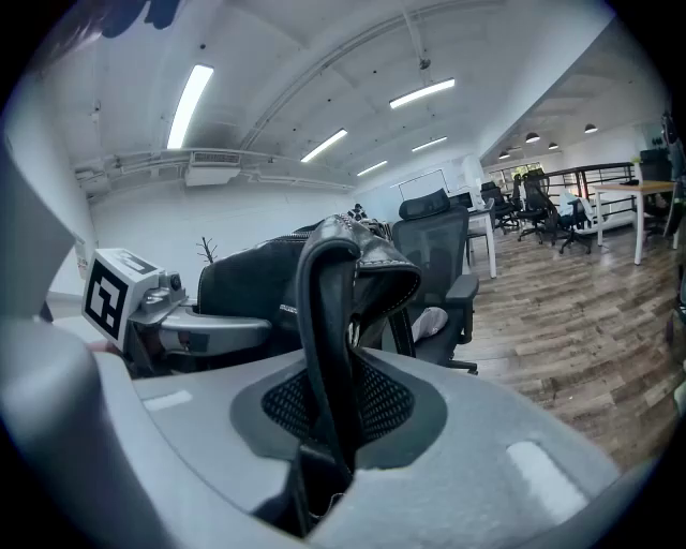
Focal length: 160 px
* **extra depth of the surface at x=219, y=193 over the chair at pixel x=435, y=273:** 6.0 feet
* **the surface at x=227, y=193 observed depth:** 9.3 feet
* **the surface at x=295, y=163 distance to camera:** 12.4 feet
* **distance between the surface at x=227, y=193 and the surface at x=375, y=372:** 13.3 feet
* **estimated depth of the surface at x=470, y=350:** 3.4 feet
* **depth at the surface at x=257, y=224:** 10.7 feet
* **distance from the chair at pixel x=435, y=273 to the surface at x=306, y=210:** 13.7 feet
